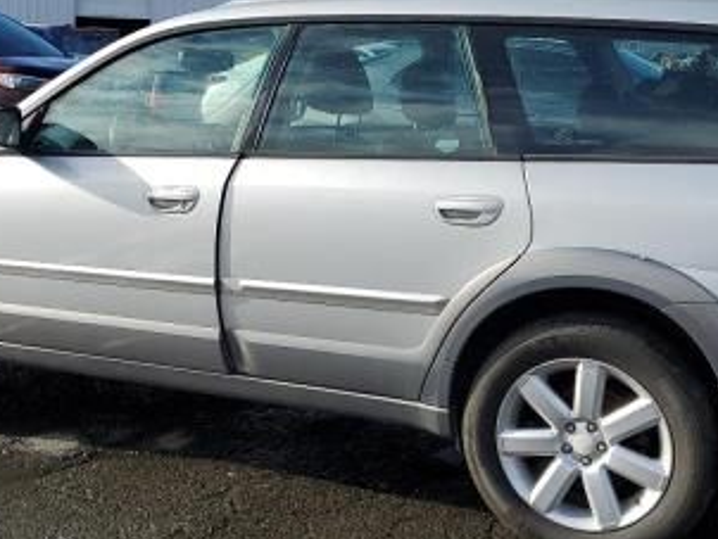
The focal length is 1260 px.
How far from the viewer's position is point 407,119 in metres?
3.97

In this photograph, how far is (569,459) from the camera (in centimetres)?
370

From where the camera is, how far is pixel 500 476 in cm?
379

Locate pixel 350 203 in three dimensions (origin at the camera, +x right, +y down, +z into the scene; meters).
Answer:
(-0.03, -0.21, 3.90)

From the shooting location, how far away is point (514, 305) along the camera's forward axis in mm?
3737

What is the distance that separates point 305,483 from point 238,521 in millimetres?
406

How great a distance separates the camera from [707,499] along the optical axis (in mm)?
3553

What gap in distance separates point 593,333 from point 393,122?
37.1 inches

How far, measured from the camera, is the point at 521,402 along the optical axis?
376 cm

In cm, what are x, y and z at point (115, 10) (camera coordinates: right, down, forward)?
(-904, -962, 4711)

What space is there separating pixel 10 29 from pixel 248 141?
8970 millimetres

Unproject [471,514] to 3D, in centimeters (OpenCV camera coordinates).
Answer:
(37, 80, 413)

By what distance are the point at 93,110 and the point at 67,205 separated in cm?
37

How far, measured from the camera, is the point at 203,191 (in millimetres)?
4161

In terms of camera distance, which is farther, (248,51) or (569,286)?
(248,51)

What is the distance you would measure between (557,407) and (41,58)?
30.8 feet

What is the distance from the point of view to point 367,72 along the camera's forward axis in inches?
161

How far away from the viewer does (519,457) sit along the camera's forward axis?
3.77 meters

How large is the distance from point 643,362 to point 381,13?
4.68 feet

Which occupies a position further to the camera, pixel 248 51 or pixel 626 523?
pixel 248 51

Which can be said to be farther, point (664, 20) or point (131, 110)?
point (131, 110)
